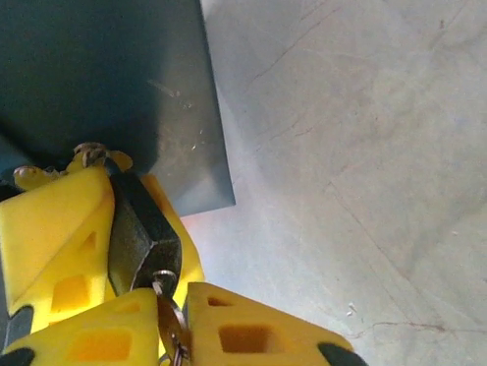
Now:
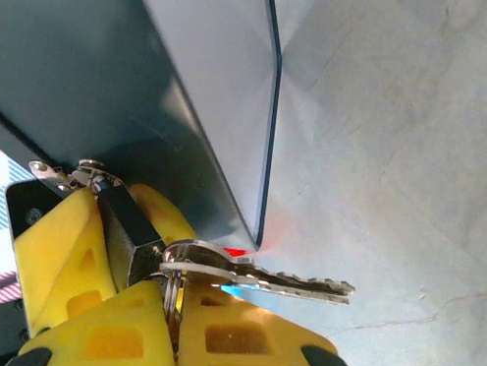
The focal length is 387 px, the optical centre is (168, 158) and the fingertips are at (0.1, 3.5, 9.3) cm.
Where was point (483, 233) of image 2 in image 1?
[431, 265]
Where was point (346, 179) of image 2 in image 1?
[285, 181]
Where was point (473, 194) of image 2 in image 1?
[429, 225]
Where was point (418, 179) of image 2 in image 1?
[369, 198]
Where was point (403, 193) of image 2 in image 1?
[348, 208]
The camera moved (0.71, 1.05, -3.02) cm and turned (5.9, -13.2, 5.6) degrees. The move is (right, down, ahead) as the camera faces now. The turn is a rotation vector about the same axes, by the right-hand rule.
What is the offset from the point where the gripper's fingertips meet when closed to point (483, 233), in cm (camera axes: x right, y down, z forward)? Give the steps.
In image 1: (431, 265)
Lens distortion: small
With the camera's turn undone = (431, 265) rotated by (-5.9, 13.2, -5.6) degrees = (618, 301)
Shift in x = 618 − 483 = 135 px
Pixels from centre = 618 − 168 = 450 px
Depth = (focal length × move right − pixels from centre × move ahead) ÷ shift = (387 × 0.71 − 450 × (-3.02)) ÷ 135 = (274.77 − (-1359)) ÷ 135 = 1633.77 ÷ 135 = 12.1 cm
Right of the camera ≈ 10.0 cm
Down from the camera ≈ 2.4 cm
Offset = (right, down, depth) − fingertips = (10.0, 2.4, 12.1) − (0.1, 3.5, 9.3) = (9.9, -1.1, 2.8) cm
Between the fingers? no
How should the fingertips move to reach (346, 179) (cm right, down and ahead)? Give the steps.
In image 1: (285, 181)
Lens distortion: small
With the camera's turn undone = (285, 181) rotated by (-5.9, 13.2, -5.6) degrees = (398, 208)
Shift in x = 398 − 346 = 52 px
Pixels from centre = 398 − 168 = 230 px
Depth = (focal length × move right − pixels from centre × move ahead) ÷ shift = (387 × 0.71 − 230 × (-3.02)) ÷ 52 = (274.77 − (-694.6)) ÷ 52 = 969.37 ÷ 52 = 18.6 cm
Right of the camera = (x − centre x) × depth ÷ focal length = (346 − 168) × 18.6 ÷ 387 = 8.6 cm
Down from the camera = (y − centre y) × depth ÷ focal length = (179 − 158) × 18.6 ÷ 387 = 1.0 cm
Offset = (right, down, depth) − fingertips = (8.6, 1.0, 18.6) − (0.1, 3.5, 9.3) = (8.5, -2.5, 9.3) cm
Between the fingers? no
